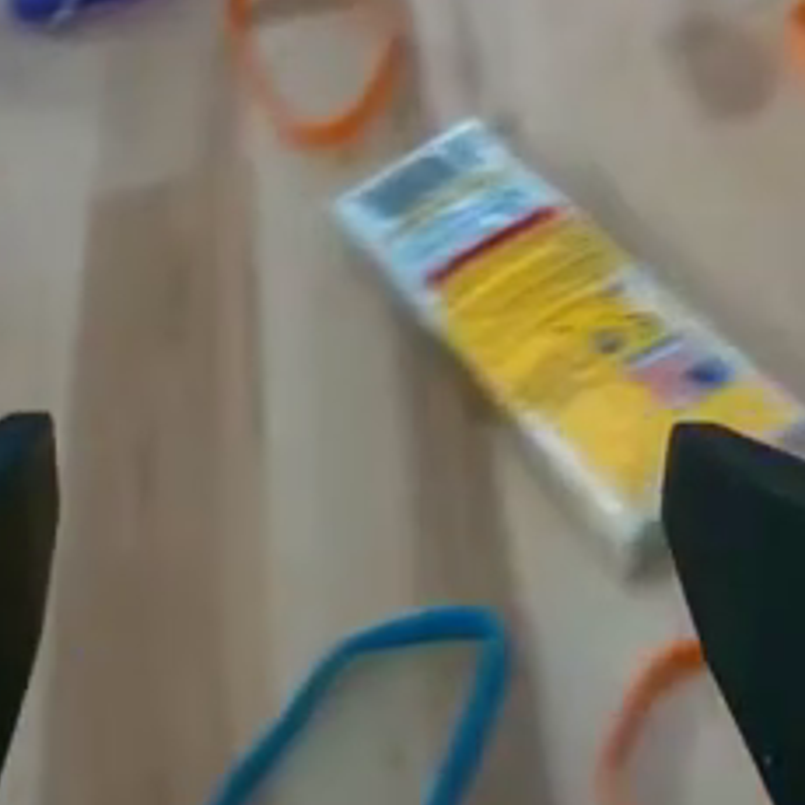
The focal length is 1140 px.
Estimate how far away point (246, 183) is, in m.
0.276
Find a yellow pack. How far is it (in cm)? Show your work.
Pixel: (568, 337)
Edge pixels: (481, 386), (632, 261)
Size in pixels = sqrt((632 - 481)^2 + (386 - 261)^2) = 196 px
Physical size: about 3.7 cm
Distance = focal length * physical size / size in pixels = 1140 * 3.7 / 196 = 21.5 cm
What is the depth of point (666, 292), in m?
0.219
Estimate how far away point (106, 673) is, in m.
0.206
